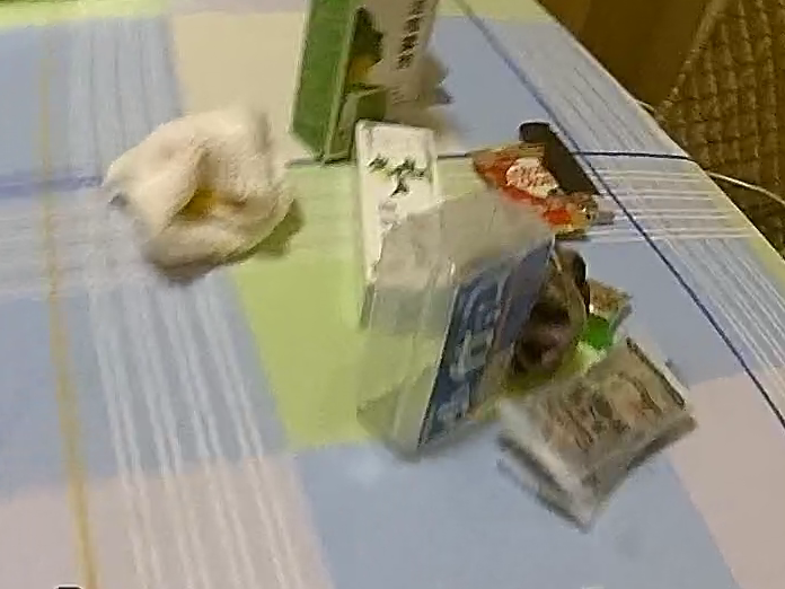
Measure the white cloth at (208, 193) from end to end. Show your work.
Real size ≈ 6.4 cm
Edge pixels: (169, 123), (242, 253)
Apparent size = √((242 − 169)² + (253 − 123)²) = 149 px
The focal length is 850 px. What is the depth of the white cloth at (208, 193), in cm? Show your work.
Distance from the camera = focal length × real size / apparent size = 850 × 6.4 / 149 = 36.5 cm
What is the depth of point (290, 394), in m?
0.319
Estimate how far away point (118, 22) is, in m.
0.499
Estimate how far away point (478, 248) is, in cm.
26.0
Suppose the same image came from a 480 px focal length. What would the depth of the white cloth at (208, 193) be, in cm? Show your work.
Distance from the camera = focal length × real size / apparent size = 480 × 6.4 / 149 = 20.6 cm
